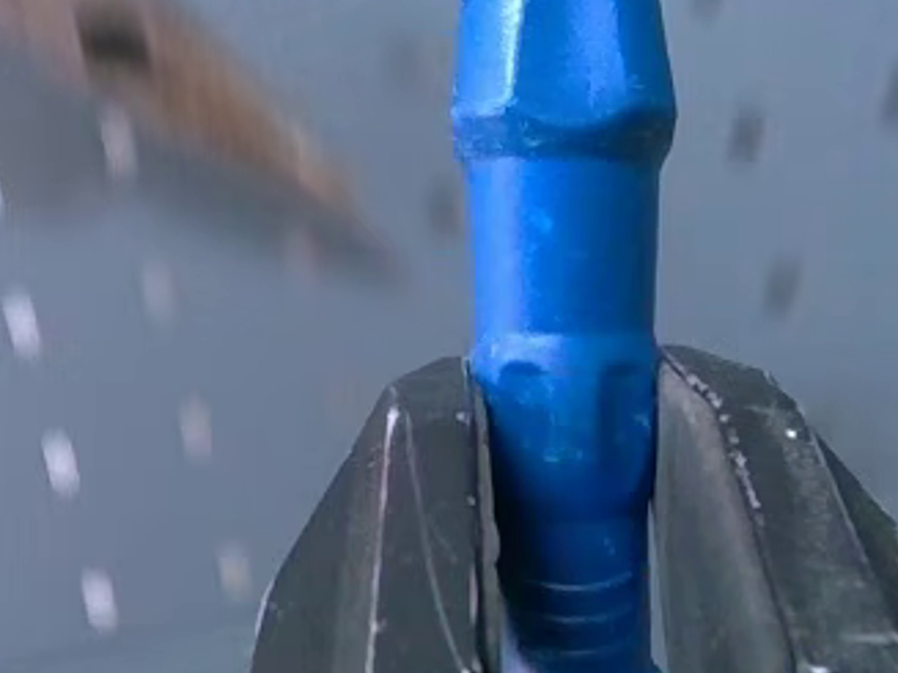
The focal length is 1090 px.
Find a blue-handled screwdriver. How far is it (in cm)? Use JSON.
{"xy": [558, 185], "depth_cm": 9.2}
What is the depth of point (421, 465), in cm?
7.8
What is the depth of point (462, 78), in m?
0.097
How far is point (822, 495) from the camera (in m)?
0.075
